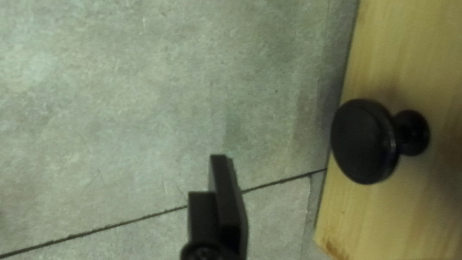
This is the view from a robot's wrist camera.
From where this photo was taken, how far away is the round black knob in millimeters?
=> Roughly 170 millimeters.
For my lab report, what is the width of the round black knob in millimeters?
=> I'd put it at 33 millimeters.
